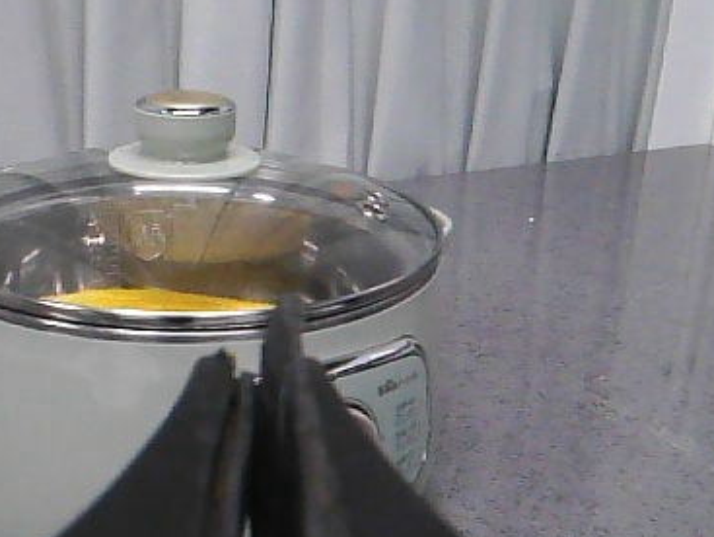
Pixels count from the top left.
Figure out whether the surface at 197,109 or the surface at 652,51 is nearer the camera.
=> surface at 197,109
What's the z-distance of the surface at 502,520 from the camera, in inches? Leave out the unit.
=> 18.7
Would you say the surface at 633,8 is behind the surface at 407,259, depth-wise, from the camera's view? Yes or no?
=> Yes
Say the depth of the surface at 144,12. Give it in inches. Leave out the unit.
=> 32.9
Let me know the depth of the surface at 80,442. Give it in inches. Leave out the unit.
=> 13.6
